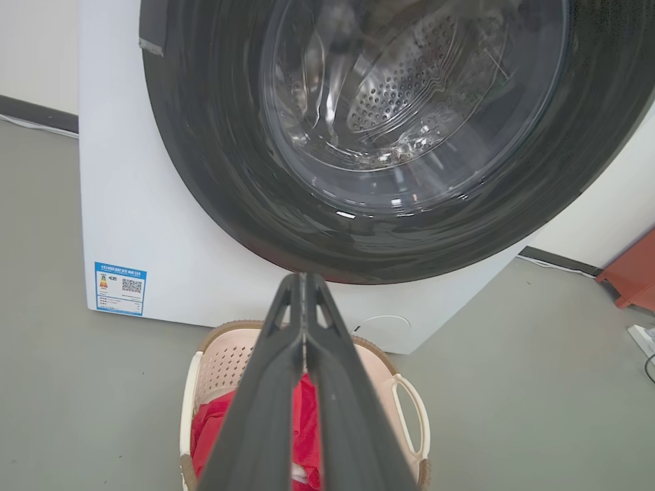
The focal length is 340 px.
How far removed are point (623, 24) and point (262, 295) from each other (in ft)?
1.643

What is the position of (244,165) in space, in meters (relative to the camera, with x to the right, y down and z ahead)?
(-0.087, -0.082, 0.343)

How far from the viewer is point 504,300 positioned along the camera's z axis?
95.2 centimetres

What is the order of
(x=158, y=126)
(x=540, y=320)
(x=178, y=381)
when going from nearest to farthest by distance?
(x=158, y=126) < (x=178, y=381) < (x=540, y=320)

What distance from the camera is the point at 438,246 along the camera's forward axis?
44.0 cm

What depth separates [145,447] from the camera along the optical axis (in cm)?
41.3

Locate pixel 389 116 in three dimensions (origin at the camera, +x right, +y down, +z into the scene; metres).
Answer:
(0.069, -0.145, 0.378)

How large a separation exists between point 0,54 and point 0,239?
50.4cm

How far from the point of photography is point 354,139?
1.270 feet

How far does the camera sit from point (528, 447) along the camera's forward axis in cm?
64.4

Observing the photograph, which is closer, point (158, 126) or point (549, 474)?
point (158, 126)

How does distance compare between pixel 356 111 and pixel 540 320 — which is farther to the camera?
pixel 540 320

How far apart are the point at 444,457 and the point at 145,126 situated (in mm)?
643

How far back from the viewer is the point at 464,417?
640mm

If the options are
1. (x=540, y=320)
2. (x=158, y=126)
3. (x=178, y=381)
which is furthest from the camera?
(x=540, y=320)

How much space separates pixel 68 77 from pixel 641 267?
1.710 m

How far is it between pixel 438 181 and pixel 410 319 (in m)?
0.282

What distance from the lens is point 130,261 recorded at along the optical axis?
1.405 ft

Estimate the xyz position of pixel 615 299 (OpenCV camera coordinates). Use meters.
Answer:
(0.980, 0.186, 1.184)

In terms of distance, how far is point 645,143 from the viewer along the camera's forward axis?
2.872 feet

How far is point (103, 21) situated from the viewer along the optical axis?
24.8cm

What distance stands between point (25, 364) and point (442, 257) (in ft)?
1.867

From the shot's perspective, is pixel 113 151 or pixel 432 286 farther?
pixel 432 286
